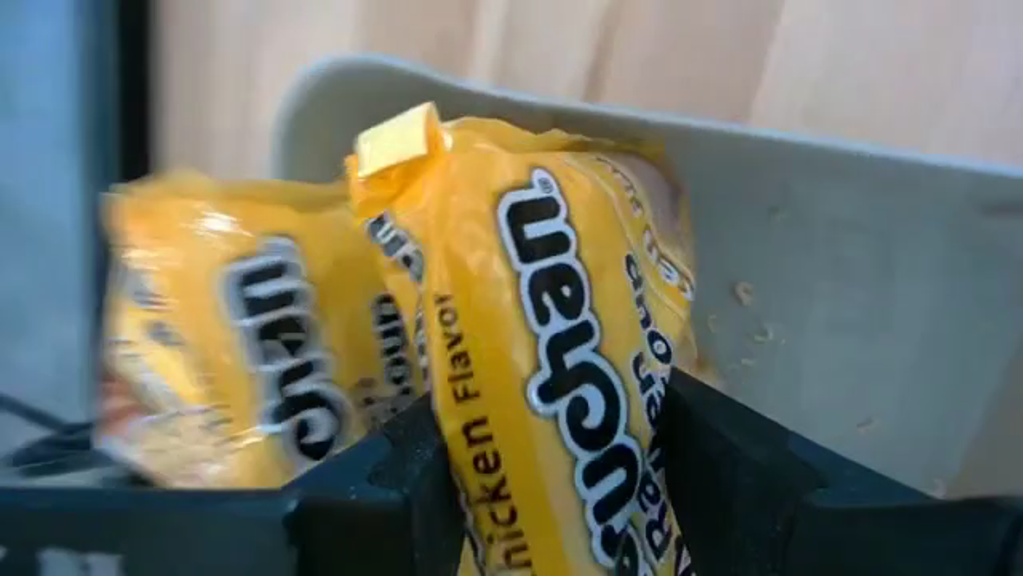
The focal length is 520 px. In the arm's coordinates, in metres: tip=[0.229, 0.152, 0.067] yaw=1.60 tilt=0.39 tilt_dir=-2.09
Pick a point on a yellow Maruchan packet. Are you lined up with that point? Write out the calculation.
Yellow Maruchan packet: at (544, 322)
Spot straight below the gripper: (564, 383)
Offset right in the picture ≈ 0.005 m (measured parallel to the ground, though from here the point appears left of the landing spot)
Offset up in the picture ≈ 0.019 m
Picture right, in the arm's axes = (cos(yaw), sin(yaw)) = (cos(1.60), sin(1.60)) = (-0.029, 1.000)
Picture up, in the arm's axes = (-sin(yaw), cos(yaw)) = (-1.000, -0.029)
Move = offset right × picture right + offset up × picture up = 0.005 × (-0.029, 1.000) + 0.019 × (-1.000, -0.029) = (-0.019, 0.004) m
Target = tip + move = (0.229, 0.152) + (-0.019, 0.004) = (0.210, 0.156) m
Distance to move = √((-0.019)² + 0.004²) = 0.019 m
Lined up (within 0.02 m)? 0.019 < 0.02, so yes
